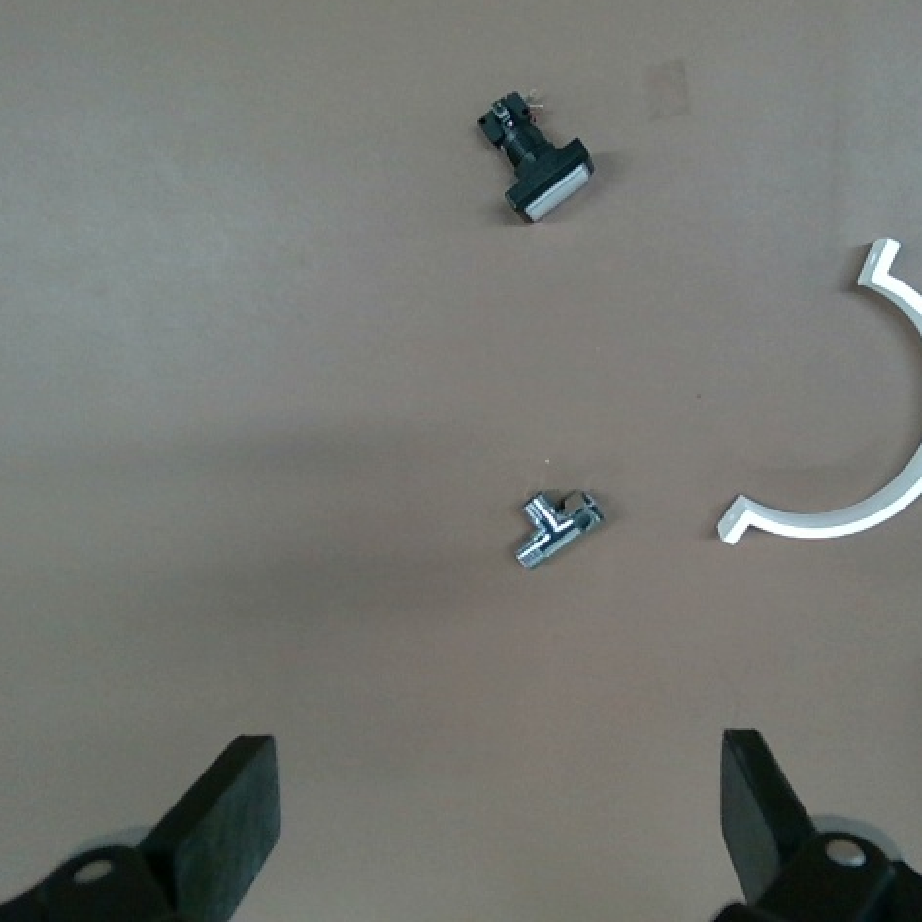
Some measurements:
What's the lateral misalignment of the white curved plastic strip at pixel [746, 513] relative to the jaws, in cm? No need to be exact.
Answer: Close to 13 centimeters right.
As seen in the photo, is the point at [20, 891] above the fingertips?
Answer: No.
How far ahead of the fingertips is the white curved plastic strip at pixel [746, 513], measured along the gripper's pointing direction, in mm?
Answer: Approx. 284 millimeters.
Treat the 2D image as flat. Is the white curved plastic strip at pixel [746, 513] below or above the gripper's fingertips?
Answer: The white curved plastic strip at pixel [746, 513] appears above the gripper's fingertips in the 2D image.
